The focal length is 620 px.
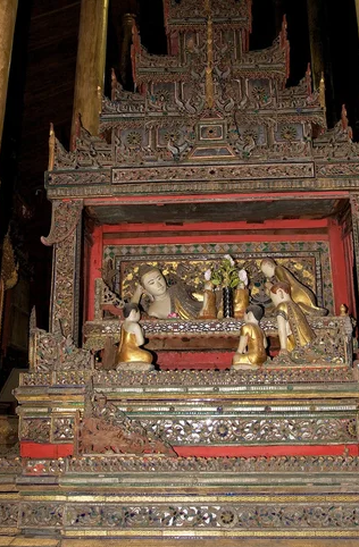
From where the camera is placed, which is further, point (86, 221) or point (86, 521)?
point (86, 221)

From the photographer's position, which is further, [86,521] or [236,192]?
[236,192]

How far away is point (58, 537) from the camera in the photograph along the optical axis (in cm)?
512

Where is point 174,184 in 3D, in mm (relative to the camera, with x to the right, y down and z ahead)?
(-54, -948, 6547)

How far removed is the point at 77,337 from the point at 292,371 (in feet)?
6.90

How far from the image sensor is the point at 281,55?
23.6 ft

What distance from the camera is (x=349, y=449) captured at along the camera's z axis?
566 cm

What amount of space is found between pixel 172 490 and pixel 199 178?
3.13 m

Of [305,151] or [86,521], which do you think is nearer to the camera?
[86,521]

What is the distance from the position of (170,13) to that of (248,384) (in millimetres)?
4696

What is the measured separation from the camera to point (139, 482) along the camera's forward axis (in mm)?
5119

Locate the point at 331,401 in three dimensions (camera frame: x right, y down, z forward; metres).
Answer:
(1.38, 1.16, 5.67)

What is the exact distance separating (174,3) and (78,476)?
5.66m

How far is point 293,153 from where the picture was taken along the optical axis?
21.6ft

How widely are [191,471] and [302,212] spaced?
3.39 meters

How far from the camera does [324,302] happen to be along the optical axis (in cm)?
735

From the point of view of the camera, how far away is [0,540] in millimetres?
5238

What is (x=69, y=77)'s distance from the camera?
14350 mm

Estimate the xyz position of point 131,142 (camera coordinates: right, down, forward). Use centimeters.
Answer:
(-53, -145, 680)

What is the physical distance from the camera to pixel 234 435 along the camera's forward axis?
5.70m

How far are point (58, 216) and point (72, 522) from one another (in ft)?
9.83
